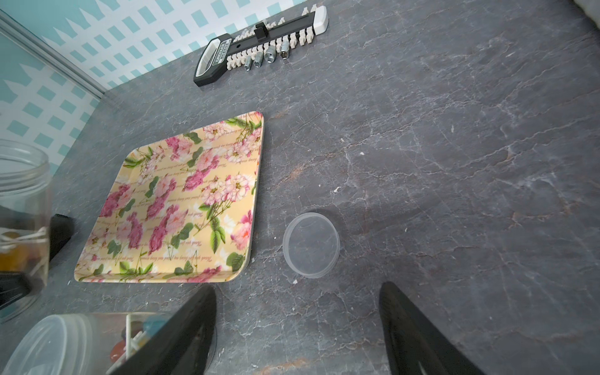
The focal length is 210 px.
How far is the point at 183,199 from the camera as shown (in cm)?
29.8

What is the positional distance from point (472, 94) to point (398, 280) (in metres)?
0.188

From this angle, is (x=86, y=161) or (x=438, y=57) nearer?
(x=438, y=57)

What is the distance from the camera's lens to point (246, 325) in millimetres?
199

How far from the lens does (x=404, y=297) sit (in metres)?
0.082

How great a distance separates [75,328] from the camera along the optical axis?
0.411ft

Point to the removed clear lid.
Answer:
(311, 245)

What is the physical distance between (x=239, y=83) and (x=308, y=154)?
22.1cm

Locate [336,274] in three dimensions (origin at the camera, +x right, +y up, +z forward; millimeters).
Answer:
(37, -77, 188)

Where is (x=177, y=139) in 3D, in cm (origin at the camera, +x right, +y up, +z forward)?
(-20.3, 6.7, 36.1)

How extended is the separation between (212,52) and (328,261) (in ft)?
1.565

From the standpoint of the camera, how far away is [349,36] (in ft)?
1.061

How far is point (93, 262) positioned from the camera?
1.049ft

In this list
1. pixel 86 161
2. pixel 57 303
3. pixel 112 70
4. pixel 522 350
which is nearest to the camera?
pixel 522 350

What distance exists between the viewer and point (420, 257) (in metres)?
0.170

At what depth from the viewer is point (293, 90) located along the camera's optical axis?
12.54 inches

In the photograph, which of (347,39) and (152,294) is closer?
(152,294)

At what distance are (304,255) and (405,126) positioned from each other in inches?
6.47

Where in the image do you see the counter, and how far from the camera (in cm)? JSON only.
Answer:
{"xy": [454, 162], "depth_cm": 19.1}
